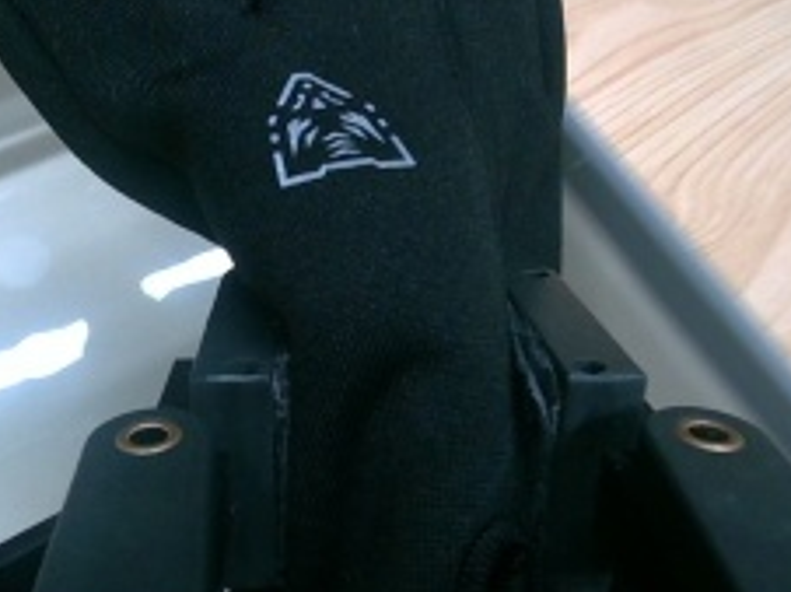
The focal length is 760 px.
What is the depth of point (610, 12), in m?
0.293
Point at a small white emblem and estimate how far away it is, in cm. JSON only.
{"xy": [341, 131], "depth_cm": 9.2}
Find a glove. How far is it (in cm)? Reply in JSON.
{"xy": [397, 366], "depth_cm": 8.6}
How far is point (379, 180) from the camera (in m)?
0.090
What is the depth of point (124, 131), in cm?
10.1
